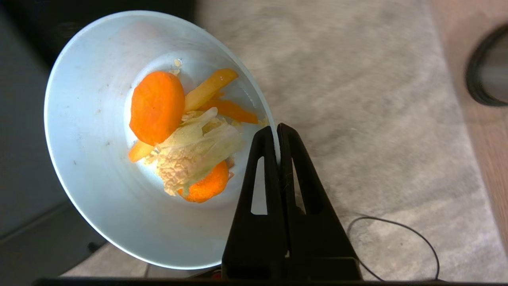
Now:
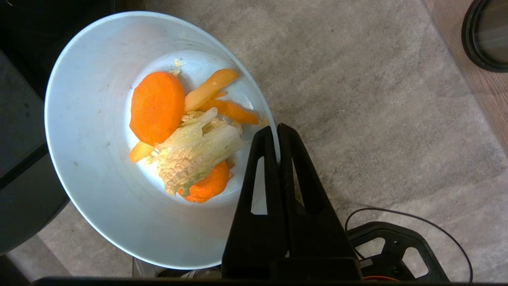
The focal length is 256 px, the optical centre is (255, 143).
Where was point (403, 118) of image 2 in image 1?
[404, 140]
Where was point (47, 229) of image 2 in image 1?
hidden
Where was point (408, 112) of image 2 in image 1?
[409, 134]
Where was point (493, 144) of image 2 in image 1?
[473, 166]
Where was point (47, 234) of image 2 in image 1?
hidden
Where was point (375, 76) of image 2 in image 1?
[385, 100]
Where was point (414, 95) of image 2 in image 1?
[417, 120]
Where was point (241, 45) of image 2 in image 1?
[262, 55]
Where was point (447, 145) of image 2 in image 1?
[436, 166]
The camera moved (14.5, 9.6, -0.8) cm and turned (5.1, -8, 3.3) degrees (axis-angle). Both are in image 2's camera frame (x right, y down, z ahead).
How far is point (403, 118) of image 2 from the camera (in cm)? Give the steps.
Match in image 1: (404, 140)
Lens distortion: small
Without the rotation = (404, 140) rotated by (-5.1, 8, -3.3) degrees = (457, 153)
Shift in x = 457 - 403 = 54 px
Pixels from centre = 457 - 255 = 202 px
Depth = (focal length * move right - pixels from centre * move ahead) / shift = (256 * 14.5 - 202 * (-0.8)) / 54 = (3712 - (-161.6)) / 54 = 3873.6 / 54 = 71.7 cm
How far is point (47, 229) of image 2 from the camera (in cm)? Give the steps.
Match in image 1: hidden, so can't triangulate
Depth ~ 93.7 cm
